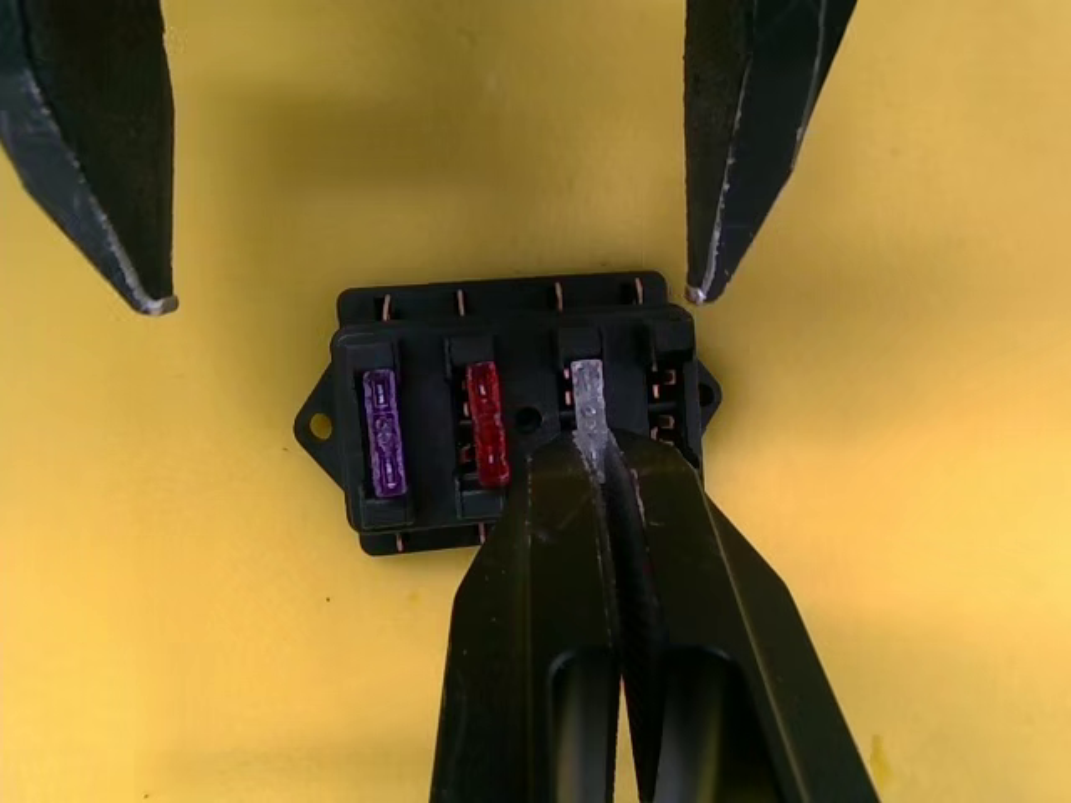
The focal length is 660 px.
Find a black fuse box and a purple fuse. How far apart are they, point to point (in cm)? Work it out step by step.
Black fuse box: at (422, 333), depth ≈ 11.7 cm
Purple fuse: at (380, 385), depth ≈ 11.3 cm
Offset in the image plane ≈ 1.1 cm
Depth offset = 11.7 − 11.3 = 0.4 cm
Straight-line distance = √(offset in the image plane² + depth offset²) = √(1.1² + 0.4²) = 1.2 cm
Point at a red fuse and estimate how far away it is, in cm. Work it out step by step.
Pixel: (481, 375)
Opposite edges: (480, 364), (495, 487)
Span in pixels = √((495 − 480)² + (487 − 364)²) = 124 px
Real span ≈ 2.2 cm
Distance = focal length × real span ÷ span in pixels = 660 × 2.2 ÷ 124 = 11.7 cm
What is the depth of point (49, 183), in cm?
7.5
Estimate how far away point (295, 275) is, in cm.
12.8
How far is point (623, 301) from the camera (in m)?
0.13
